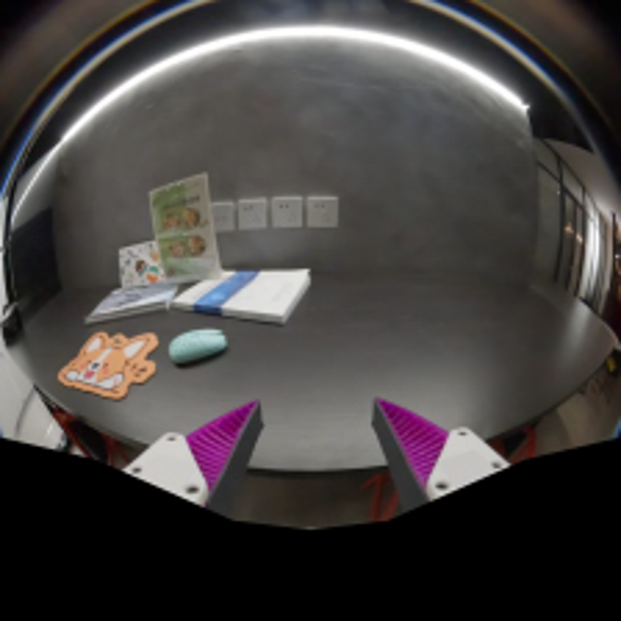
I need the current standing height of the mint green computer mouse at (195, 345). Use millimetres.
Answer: about 37 mm
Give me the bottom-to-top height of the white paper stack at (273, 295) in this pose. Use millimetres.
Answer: about 33 mm
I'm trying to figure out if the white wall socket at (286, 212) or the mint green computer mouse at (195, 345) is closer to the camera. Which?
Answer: the mint green computer mouse
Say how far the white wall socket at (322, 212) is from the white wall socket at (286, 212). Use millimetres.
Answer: about 105 mm
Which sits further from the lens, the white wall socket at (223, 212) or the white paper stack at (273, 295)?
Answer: the white wall socket
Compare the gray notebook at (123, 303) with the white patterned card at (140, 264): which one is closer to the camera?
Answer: the gray notebook
